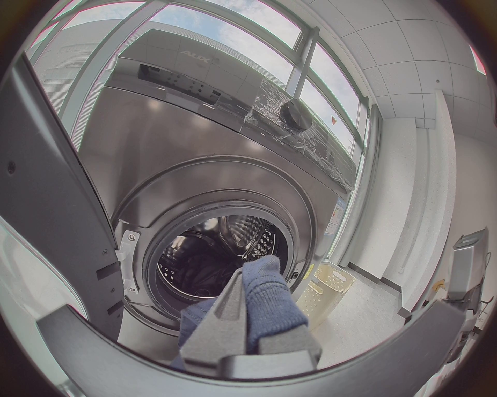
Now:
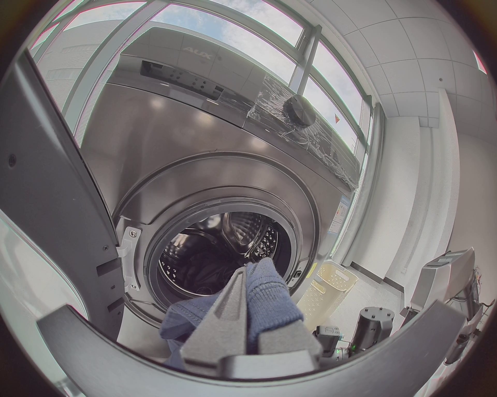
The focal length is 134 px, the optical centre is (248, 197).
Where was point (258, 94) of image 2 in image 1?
[255, 99]
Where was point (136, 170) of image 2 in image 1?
[134, 174]
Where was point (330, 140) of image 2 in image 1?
[326, 143]
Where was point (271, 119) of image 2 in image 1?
[268, 124]
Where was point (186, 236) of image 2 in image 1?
[184, 238]
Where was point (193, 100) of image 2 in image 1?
[190, 105]
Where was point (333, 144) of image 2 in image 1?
[329, 147]
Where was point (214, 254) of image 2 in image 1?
[212, 256]
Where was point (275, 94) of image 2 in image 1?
[272, 98]
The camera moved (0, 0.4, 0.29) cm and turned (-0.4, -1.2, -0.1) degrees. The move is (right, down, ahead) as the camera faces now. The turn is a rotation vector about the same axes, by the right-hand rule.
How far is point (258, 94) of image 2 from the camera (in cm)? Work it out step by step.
Same point in image 1: (255, 99)
Lens distortion: too large to triangulate
Estimated depth ≈ 16.3 cm
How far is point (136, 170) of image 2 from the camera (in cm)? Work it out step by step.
Same point in image 1: (134, 174)
Lens distortion: too large to triangulate
Estimated depth ≈ 13.8 cm
